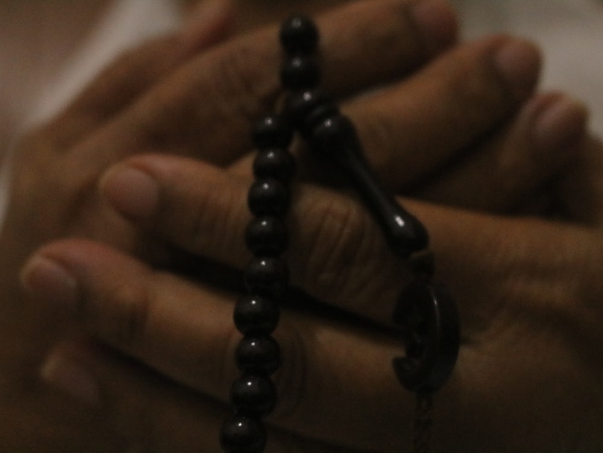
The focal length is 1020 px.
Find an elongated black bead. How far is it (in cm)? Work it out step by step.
Position in the image: (368, 186)
Edges: (321, 120), (418, 251)
Size in the image = sqrt((418 - 321)^2 + (251 - 120)^2) = 163 px
Real size ≈ 2.9 cm
Depth = focal length * real size / size in the image = 1020 * 2.9 / 163 = 18.1 cm
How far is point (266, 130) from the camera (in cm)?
18.8
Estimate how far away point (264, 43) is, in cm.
22.0
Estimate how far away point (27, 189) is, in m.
0.225
